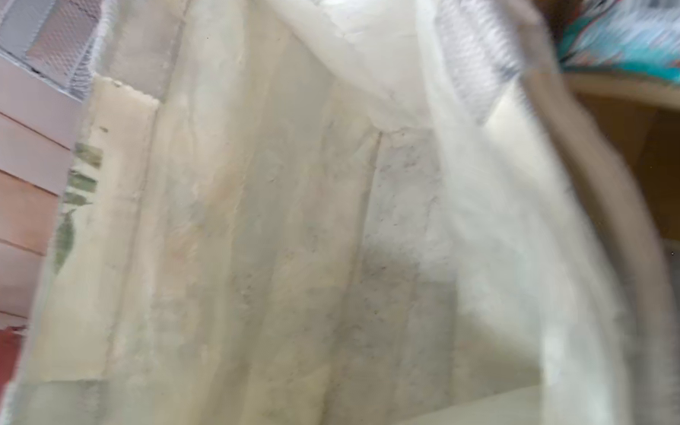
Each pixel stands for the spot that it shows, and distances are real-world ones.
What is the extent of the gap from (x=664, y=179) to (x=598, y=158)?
0.600ft

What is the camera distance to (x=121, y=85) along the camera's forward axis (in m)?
0.208

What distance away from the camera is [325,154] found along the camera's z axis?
14.24 inches

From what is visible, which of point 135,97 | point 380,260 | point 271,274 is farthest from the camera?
point 380,260

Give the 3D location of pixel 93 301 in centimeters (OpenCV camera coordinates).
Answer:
(-10.1, 3.3, 20.4)

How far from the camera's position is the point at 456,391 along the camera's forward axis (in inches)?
13.06

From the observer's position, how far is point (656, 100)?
0.169 m

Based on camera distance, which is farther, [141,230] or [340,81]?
[340,81]

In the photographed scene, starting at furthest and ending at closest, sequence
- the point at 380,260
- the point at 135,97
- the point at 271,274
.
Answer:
1. the point at 380,260
2. the point at 271,274
3. the point at 135,97

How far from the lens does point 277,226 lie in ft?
1.100

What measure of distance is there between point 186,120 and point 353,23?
0.091 metres

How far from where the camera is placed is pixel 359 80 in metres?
0.323

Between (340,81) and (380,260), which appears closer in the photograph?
(340,81)

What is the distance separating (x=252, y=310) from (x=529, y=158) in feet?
0.705

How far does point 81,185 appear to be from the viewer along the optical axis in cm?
19.9

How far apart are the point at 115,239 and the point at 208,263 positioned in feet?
0.194

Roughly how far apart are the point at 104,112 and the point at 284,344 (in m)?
0.202

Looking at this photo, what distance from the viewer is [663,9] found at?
0.144 m

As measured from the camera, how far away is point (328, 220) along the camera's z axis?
38.6 cm

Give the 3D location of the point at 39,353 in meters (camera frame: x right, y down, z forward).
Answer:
(-0.110, 0.048, 0.184)

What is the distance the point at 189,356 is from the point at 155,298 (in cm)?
3.8

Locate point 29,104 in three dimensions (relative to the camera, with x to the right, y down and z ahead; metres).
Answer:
(-0.338, -0.110, 0.526)
